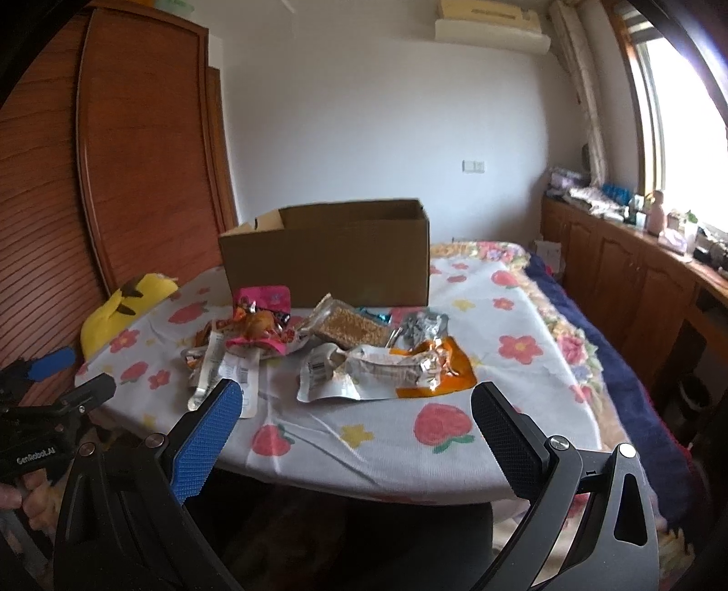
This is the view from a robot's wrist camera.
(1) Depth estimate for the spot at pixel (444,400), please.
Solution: 23.2 centimetres.
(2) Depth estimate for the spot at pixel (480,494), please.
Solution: 15.2 centimetres.
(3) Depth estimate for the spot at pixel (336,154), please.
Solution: 191.1 centimetres.
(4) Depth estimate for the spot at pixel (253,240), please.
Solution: 37.2 centimetres.
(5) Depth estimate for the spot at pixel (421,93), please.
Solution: 158.0 centimetres.
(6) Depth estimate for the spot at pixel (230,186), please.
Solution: 206.1 centimetres.
